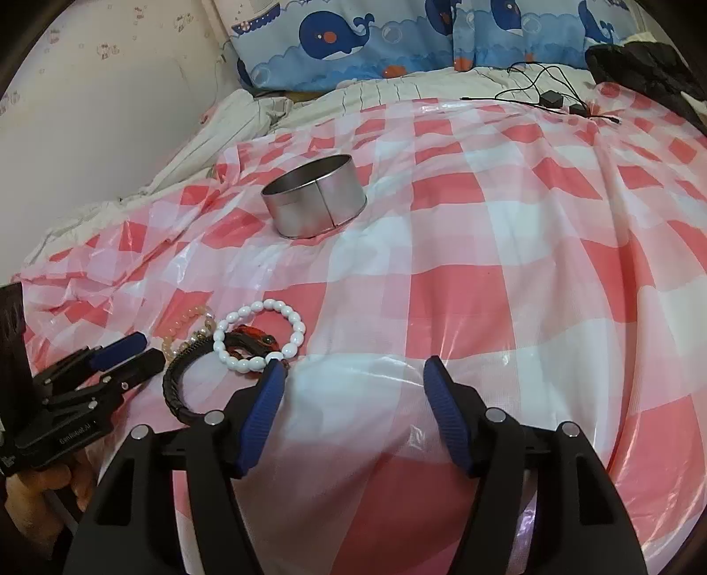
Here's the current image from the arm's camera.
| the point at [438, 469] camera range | 0.084 metres. |
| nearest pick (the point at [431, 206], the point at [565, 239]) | The point at [565, 239]. |
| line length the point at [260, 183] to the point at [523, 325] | 0.329 metres. |
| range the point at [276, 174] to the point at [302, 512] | 0.367 metres. |
